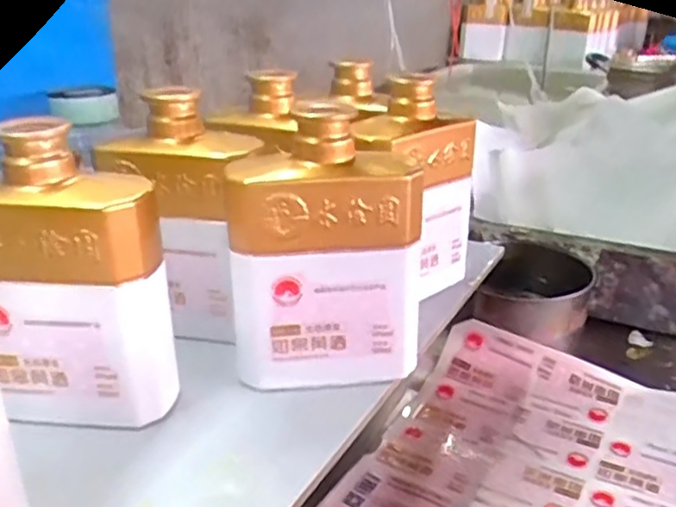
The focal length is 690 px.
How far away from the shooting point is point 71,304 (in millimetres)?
359

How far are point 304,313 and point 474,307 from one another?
0.880 feet

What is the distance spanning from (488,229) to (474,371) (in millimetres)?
181

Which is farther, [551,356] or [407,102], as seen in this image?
[551,356]

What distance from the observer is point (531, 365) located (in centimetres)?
62.8

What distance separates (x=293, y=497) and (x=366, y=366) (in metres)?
0.11

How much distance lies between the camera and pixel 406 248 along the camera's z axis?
38.8 cm

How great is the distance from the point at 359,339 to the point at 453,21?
1179 mm

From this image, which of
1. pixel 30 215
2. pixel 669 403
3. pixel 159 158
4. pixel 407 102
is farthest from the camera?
pixel 669 403

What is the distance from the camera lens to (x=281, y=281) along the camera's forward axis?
15.54 inches

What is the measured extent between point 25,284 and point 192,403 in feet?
0.40

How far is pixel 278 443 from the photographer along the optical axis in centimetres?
43.3

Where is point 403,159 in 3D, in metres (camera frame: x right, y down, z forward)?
(0.044, -0.063, 0.461)

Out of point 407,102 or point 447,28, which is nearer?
point 407,102

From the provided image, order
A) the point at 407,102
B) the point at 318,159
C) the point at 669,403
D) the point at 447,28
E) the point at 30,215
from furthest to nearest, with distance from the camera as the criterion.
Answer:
the point at 447,28
the point at 669,403
the point at 407,102
the point at 318,159
the point at 30,215

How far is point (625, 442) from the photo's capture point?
547 mm

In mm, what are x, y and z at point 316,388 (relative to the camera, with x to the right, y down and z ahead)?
(-13, 83, 422)

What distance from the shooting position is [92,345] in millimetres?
367

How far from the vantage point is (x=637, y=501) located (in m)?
0.49

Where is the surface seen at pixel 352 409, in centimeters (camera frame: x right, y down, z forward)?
(0.9, 9.9, 43.5)

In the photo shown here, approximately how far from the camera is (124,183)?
0.37m

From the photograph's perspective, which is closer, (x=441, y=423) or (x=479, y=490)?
(x=479, y=490)

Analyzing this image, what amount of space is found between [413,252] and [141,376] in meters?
0.17
